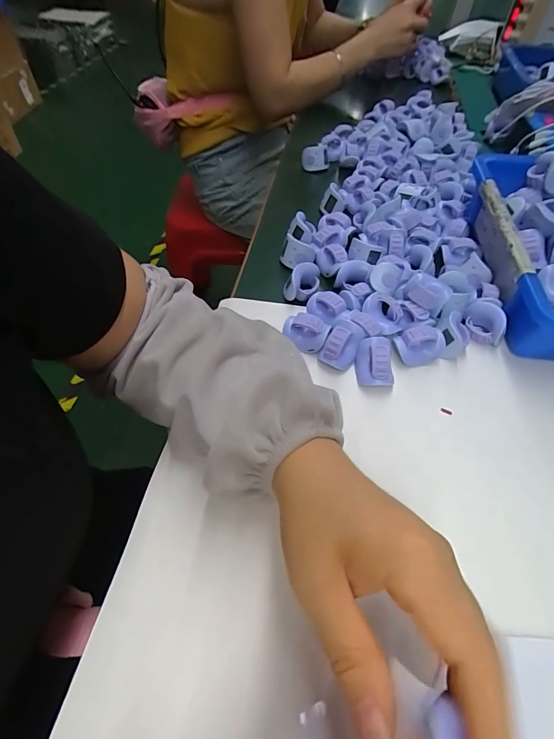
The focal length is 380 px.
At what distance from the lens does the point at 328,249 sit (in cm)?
39.9

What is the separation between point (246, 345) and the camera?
0.260 meters

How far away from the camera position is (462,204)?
0.451m

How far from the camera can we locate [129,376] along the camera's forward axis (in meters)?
0.276

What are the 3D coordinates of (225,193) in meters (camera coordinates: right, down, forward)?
(-0.114, -0.387, 0.840)

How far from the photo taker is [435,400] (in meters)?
0.315

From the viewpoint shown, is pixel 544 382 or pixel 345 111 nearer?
pixel 544 382

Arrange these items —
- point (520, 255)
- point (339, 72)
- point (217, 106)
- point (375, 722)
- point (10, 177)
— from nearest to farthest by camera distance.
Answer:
1. point (375, 722)
2. point (10, 177)
3. point (520, 255)
4. point (339, 72)
5. point (217, 106)

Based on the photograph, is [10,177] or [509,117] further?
[509,117]

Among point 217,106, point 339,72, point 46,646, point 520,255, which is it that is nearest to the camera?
point 46,646

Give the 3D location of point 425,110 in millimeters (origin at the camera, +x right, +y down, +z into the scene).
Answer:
(245, -426, 627)

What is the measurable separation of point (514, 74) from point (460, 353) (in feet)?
2.263

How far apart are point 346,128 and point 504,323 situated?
1.357ft

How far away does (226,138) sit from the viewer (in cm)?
78.6

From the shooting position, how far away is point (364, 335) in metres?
0.327

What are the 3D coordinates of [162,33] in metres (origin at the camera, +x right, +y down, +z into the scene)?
(-0.232, -0.682, 0.772)

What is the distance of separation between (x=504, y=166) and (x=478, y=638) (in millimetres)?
453

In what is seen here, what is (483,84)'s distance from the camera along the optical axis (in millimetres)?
744

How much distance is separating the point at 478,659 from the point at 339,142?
2.028ft

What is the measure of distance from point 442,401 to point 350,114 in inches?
26.18

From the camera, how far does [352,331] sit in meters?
0.323

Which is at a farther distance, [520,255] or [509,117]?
[509,117]

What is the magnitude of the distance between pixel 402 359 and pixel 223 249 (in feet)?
2.413
